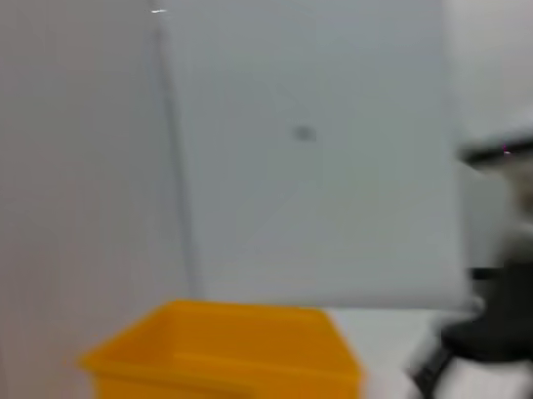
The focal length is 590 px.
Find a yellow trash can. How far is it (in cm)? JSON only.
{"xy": [193, 349], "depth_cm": 64.3}
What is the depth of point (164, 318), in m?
0.624
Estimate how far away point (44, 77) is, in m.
0.637
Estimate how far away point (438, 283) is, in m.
0.837
